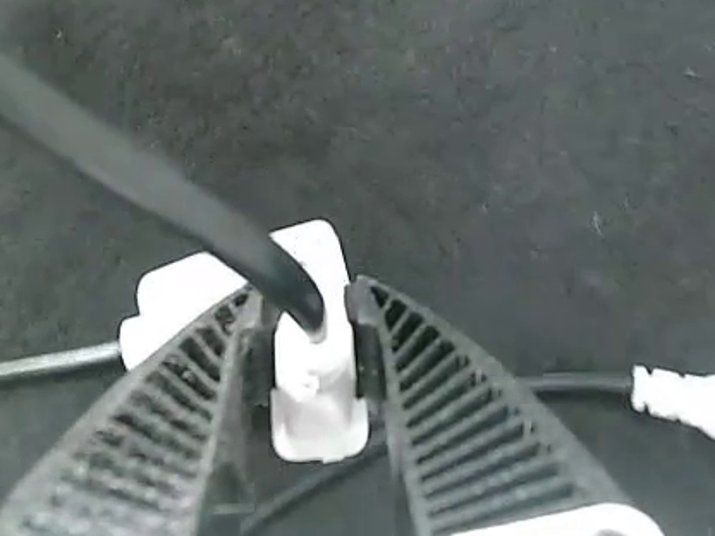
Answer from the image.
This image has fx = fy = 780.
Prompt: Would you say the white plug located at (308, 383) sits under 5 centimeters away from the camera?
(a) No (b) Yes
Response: (a) No

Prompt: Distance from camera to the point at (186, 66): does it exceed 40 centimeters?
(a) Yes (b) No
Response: (b) No

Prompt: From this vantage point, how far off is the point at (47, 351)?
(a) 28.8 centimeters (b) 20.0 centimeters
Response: (b) 20.0 centimeters

